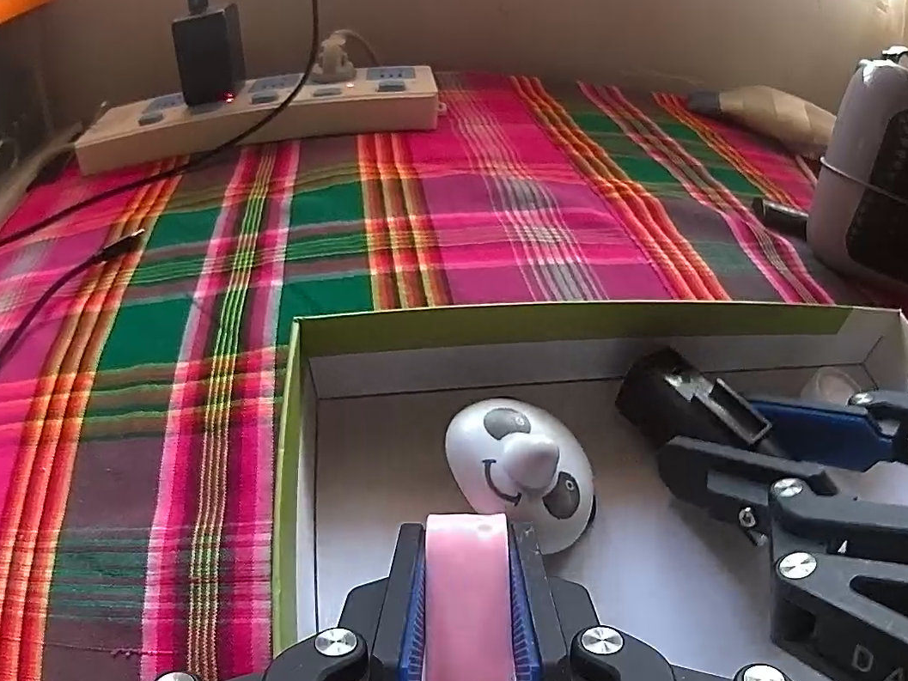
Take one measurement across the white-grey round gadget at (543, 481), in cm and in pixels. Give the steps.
Real size ≈ 4.5 cm
Opposite edges: (450, 423), (594, 513)
Apparent size = √((594 − 450)² + (513 − 423)²) = 170 px
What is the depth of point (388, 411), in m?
0.164
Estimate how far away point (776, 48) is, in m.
0.408
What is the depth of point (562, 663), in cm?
7.5
